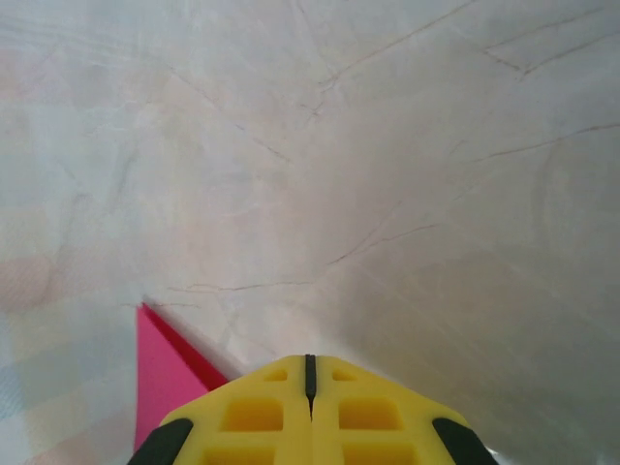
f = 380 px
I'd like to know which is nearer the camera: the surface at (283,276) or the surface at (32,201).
The surface at (283,276).

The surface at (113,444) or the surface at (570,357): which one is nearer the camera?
The surface at (570,357).

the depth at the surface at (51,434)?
30.4 cm.

